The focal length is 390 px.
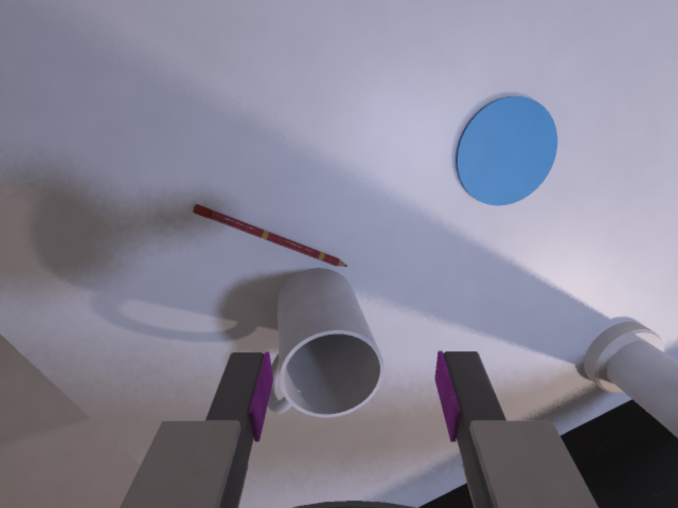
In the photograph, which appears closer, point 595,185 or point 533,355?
point 595,185

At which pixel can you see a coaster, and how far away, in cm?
(506, 150), 36.3 cm

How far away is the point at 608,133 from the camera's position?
378mm

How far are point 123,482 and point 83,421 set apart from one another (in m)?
0.259

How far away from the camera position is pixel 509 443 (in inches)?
4.36

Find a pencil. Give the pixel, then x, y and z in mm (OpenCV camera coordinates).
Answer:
(266, 235), at (-65, -17, 352)

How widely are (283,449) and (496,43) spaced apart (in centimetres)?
46.5

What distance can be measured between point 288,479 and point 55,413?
3.222 ft

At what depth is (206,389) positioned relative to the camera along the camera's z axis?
40.9 centimetres

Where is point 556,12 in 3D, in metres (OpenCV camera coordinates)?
(0.183, -0.203, 0.331)

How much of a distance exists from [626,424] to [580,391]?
0.523 ft

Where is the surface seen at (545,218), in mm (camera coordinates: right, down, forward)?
(209, -36, 400)

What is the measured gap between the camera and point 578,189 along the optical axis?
15.54 inches

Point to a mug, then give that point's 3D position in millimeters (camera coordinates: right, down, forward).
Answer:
[324, 360], at (-13, 99, 366)

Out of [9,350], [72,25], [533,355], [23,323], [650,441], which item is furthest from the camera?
[9,350]

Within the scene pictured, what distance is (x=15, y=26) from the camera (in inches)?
10.90

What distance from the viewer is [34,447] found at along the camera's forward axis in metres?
1.132

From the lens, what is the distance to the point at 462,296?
1.373 feet

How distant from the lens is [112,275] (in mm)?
351

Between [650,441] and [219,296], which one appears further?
[650,441]
